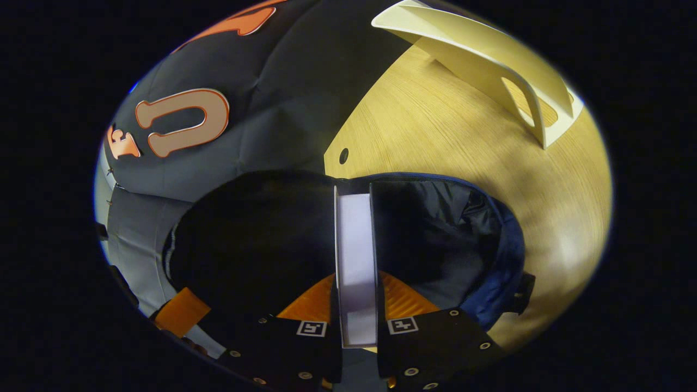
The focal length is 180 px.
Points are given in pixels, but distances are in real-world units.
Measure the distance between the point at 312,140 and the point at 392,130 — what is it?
14.06 inches

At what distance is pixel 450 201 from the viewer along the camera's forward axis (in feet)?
0.601

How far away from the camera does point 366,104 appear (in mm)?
450

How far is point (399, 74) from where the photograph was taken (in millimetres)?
323

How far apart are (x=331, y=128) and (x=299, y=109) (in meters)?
0.162

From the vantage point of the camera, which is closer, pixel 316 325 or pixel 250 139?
pixel 316 325

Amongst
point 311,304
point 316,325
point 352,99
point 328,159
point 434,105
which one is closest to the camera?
point 316,325

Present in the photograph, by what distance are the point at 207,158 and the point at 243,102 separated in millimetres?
277

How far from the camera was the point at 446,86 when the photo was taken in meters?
0.217

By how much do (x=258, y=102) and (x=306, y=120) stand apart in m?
0.181

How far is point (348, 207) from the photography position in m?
0.161

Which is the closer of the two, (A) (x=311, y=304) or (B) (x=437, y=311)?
(B) (x=437, y=311)

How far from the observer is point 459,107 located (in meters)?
0.205

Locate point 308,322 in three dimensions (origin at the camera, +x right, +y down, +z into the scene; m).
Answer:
(-0.021, 0.072, 0.068)

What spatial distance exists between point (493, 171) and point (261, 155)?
0.655 metres

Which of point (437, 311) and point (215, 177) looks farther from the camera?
point (215, 177)

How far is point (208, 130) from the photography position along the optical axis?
36.6 cm

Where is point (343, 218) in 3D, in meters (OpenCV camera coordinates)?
(-0.005, 0.019, 0.157)

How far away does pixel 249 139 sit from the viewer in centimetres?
47.9

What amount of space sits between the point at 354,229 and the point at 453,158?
0.647 feet

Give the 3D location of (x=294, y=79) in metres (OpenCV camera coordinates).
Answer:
(-0.142, -0.353, 0.334)

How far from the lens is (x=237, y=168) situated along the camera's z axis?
0.553 meters

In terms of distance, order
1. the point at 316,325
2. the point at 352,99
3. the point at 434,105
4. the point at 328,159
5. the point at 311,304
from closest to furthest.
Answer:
1. the point at 316,325
2. the point at 311,304
3. the point at 434,105
4. the point at 352,99
5. the point at 328,159
